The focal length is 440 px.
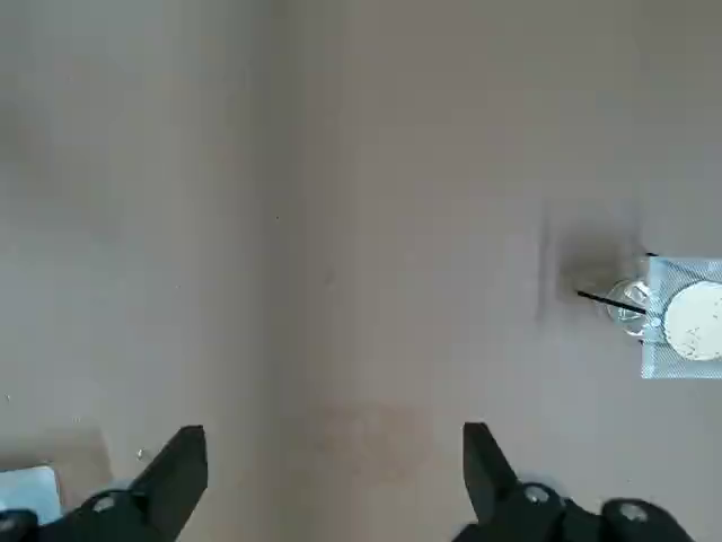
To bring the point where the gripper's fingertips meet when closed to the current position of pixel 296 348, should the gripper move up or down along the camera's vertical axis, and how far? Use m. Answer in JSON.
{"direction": "down", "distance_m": 0.045}

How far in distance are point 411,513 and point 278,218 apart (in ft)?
1.449

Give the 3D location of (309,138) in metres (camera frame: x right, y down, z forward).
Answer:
(-0.066, -0.167, 0.542)

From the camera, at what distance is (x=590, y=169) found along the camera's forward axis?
0.549 m

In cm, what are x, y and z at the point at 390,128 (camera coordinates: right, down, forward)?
(3.5, -17.9, 54.1)

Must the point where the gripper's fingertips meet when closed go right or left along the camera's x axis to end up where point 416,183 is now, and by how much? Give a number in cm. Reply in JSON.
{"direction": "right", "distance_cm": 7.7}

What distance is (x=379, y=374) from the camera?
0.579 meters

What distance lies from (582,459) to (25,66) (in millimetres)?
878

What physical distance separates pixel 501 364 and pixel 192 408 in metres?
0.417

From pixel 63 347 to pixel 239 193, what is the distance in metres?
0.311

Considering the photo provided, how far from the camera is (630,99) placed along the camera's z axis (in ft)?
1.768

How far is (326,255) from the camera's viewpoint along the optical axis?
0.560 m

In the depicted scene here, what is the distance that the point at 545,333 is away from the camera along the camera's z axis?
57.4 centimetres

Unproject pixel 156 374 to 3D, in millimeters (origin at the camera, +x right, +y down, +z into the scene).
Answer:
(-274, 135, 576)

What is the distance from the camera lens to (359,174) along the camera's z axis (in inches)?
21.57

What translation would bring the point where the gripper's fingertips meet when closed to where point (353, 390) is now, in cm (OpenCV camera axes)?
(-0.3, 10.2, 42.6)

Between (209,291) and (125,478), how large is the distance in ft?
0.941

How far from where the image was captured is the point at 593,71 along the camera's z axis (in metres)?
0.535

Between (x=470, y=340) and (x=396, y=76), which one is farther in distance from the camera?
(x=470, y=340)

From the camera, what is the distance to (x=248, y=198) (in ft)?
1.805

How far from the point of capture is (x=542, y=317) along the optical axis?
571mm

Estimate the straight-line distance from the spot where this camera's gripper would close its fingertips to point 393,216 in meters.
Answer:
0.421

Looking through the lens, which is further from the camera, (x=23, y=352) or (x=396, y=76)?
(x=23, y=352)

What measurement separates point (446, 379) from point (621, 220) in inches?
12.01
